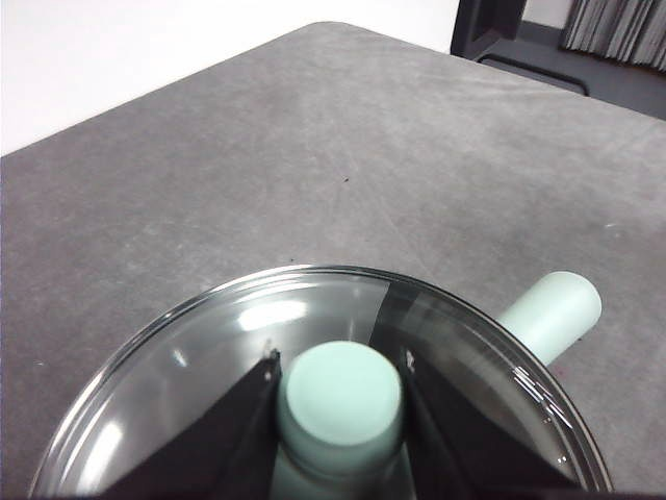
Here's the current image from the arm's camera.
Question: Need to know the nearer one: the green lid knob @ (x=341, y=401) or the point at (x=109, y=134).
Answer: The green lid knob @ (x=341, y=401) is the nearer one.

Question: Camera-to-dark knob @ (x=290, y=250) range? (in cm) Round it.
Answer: I'd need a view that shows the dark knob, and this one doesn't.

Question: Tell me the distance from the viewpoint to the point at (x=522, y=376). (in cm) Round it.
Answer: I'd estimate 16 centimetres.

